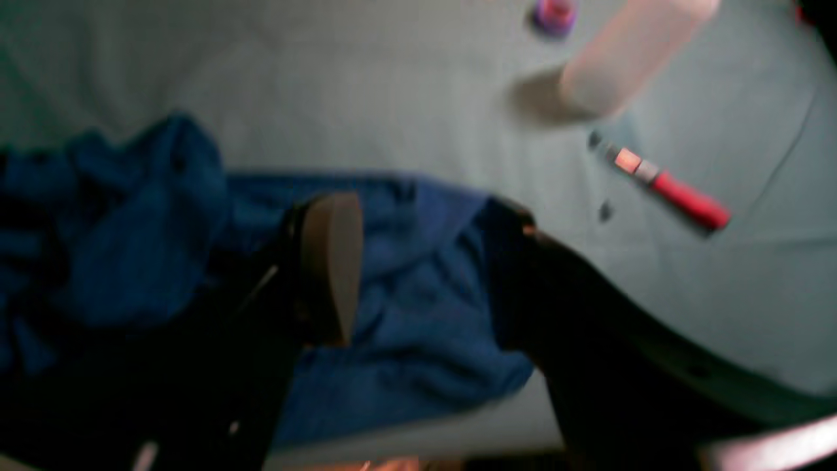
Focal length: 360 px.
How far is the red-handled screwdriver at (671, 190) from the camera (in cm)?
37.5
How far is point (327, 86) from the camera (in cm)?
33.6
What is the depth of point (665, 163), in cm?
38.5
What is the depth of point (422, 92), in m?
0.356
